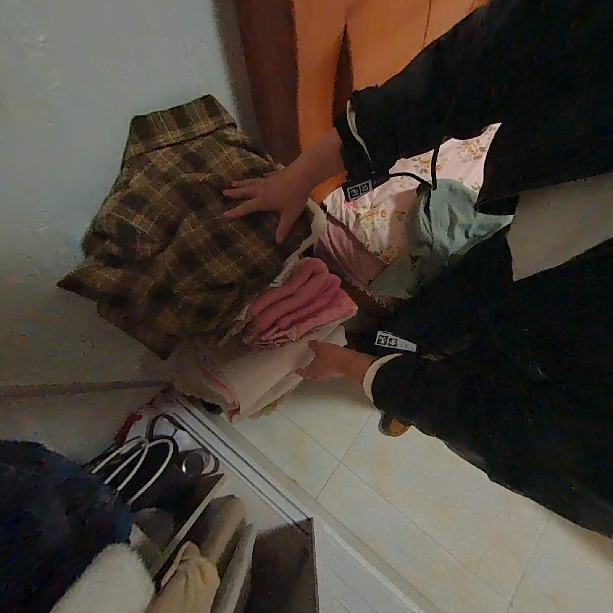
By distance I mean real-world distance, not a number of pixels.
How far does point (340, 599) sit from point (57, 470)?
2.778 feet

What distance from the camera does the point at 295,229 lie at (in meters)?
0.451

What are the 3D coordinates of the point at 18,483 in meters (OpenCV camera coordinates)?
(-0.555, 0.342, 0.500)

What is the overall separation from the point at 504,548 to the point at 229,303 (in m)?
1.516

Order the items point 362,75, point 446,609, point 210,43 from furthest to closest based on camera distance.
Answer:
1. point 446,609
2. point 362,75
3. point 210,43

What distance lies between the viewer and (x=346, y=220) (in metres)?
0.797

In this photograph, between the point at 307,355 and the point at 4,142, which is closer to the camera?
the point at 4,142

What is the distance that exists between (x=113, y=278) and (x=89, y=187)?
0.547 feet

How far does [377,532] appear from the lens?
1.057m

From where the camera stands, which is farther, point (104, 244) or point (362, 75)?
point (362, 75)

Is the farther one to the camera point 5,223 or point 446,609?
point 446,609

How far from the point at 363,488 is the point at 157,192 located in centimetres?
133.0

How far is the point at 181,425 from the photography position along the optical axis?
1029 mm

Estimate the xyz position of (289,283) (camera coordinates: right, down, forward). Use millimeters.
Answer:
(-39, -53, 597)

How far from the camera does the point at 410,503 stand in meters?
1.146

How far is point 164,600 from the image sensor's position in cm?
42.0

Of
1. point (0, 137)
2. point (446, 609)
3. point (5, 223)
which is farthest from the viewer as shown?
point (446, 609)

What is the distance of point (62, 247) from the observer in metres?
0.438

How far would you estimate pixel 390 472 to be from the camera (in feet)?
3.959

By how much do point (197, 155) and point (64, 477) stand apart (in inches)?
27.88

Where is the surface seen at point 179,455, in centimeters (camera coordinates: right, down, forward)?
(-46.8, 54.9, 95.6)

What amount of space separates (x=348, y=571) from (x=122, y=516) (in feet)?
2.414

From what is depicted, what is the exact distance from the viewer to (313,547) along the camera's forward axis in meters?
0.901
